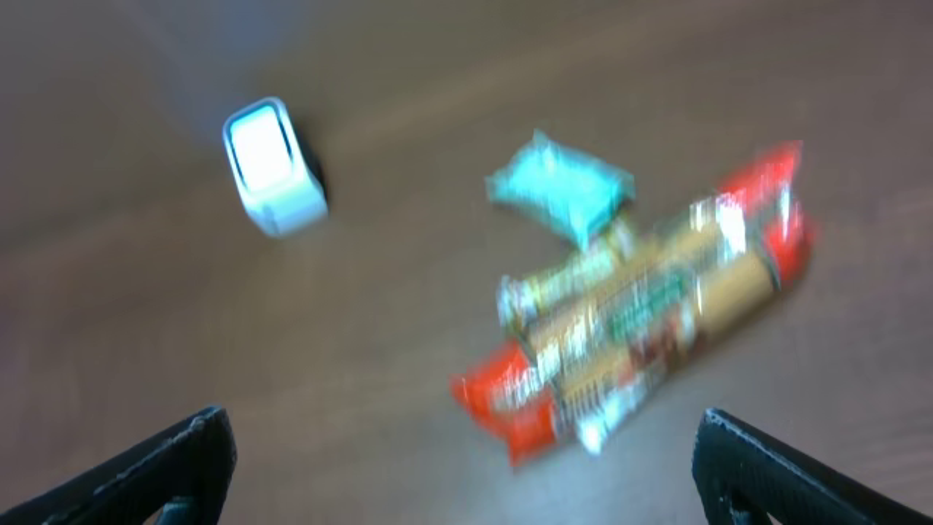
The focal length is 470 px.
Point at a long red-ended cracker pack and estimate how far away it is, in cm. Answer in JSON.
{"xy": [640, 328], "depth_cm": 34.1}
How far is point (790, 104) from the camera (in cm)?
47.4
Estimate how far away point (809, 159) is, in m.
0.440
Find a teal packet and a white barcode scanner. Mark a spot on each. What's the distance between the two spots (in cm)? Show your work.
Teal packet: at (561, 185), depth ≈ 48.0 cm
White barcode scanner: at (273, 166), depth ≈ 56.6 cm
Difference in the image plane ≈ 33.0 cm
Depth difference = 56.6 - 48.0 = 8.6 cm
Distance = √(difference in the image plane² + depth difference²) = √(33.0² + 8.6²) = 34.1 cm
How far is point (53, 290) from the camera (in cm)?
69.2
